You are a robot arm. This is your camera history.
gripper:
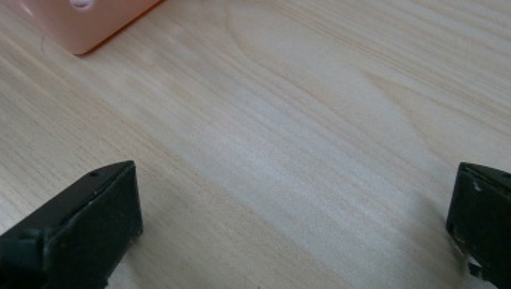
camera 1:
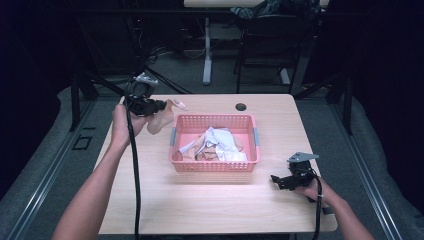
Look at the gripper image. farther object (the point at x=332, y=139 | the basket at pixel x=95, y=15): basket at pixel x=95, y=15
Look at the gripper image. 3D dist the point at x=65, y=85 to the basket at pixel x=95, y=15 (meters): 0.038
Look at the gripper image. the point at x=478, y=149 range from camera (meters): 0.131
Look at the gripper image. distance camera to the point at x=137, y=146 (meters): 0.140
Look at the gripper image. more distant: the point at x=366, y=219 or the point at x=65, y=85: point at x=65, y=85
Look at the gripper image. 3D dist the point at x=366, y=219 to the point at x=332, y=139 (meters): 0.037
